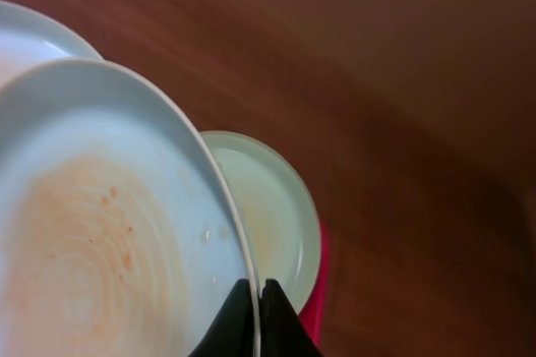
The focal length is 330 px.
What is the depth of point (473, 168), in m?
0.620
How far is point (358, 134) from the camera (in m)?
0.483
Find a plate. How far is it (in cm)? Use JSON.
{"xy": [272, 195], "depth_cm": 33.3}
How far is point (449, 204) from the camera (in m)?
0.528
